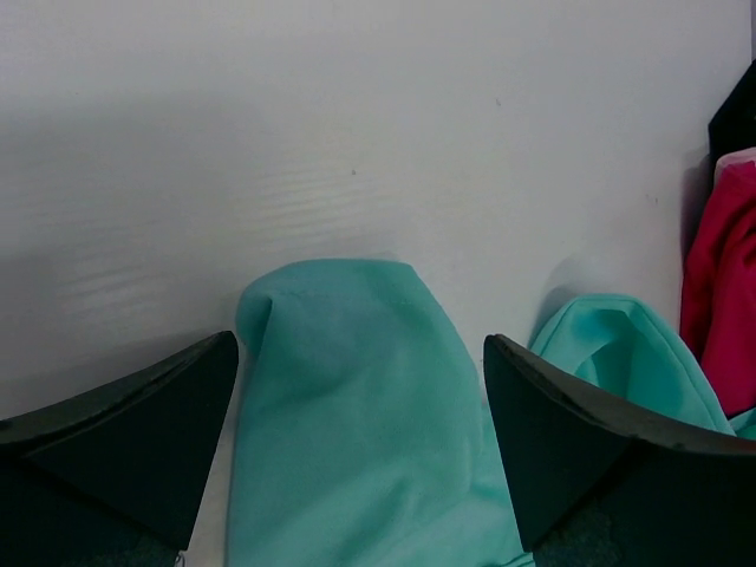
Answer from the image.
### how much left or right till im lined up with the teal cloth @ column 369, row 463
Right by 3 mm

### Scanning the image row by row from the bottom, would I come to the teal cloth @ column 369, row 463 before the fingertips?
Yes

